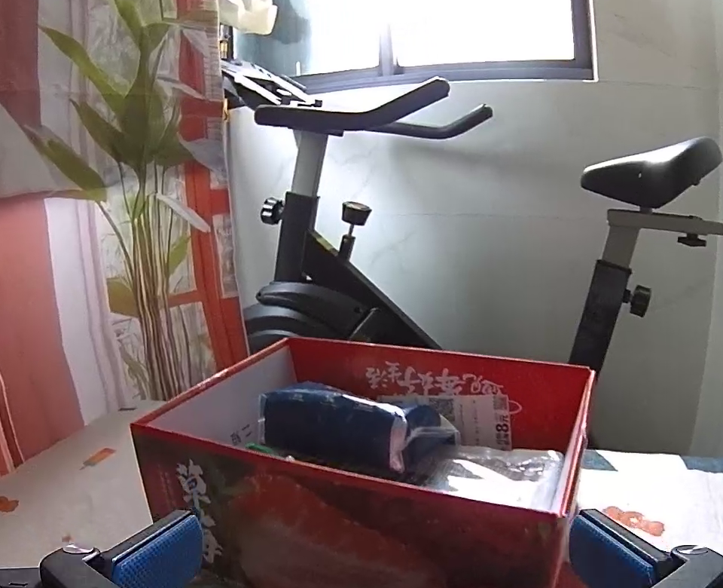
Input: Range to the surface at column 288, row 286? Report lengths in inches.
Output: Its depth is about 43.4 inches.
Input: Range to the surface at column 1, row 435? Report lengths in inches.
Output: Its depth is about 21.9 inches.
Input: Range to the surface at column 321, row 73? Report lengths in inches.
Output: Its depth is about 57.2 inches.
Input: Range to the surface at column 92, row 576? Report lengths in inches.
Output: Its depth is about 3.1 inches.
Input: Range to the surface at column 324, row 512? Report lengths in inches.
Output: Its depth is about 12.2 inches.
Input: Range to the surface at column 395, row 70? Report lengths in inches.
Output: Its depth is about 53.8 inches.
